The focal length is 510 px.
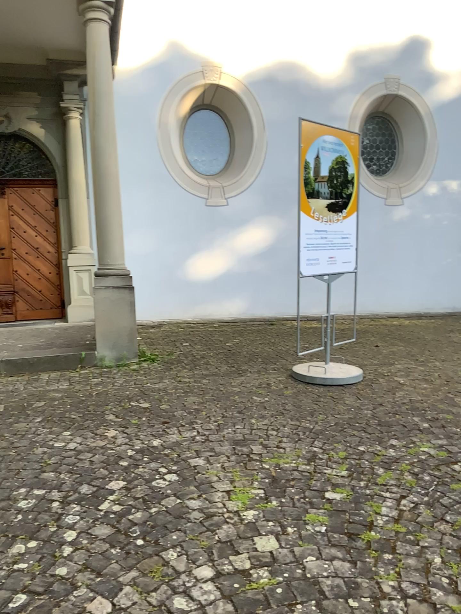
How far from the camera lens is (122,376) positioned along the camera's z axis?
15.3 feet

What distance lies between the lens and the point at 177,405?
12.6 ft

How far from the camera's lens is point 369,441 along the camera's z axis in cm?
318

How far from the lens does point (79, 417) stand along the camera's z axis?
3590mm

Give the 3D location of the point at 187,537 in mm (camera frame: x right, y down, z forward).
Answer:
(-179, 1004, 2156)

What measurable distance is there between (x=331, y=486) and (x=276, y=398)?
4.74 ft

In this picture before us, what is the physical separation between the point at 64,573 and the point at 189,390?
2.31m

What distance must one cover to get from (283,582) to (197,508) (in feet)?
2.01

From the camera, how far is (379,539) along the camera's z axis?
215 centimetres

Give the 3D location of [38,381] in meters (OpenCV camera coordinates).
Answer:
(-1.72, 0.73, 4.59)

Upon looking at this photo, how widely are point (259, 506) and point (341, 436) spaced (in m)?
1.03

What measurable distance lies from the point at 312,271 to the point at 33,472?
2.89 metres

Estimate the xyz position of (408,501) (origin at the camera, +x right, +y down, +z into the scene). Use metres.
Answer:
(0.86, 0.97, 2.44)

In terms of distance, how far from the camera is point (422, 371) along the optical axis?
15.5ft

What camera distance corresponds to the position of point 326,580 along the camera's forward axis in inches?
74.5

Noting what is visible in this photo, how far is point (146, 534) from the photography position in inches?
85.4

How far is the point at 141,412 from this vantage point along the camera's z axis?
12.1ft
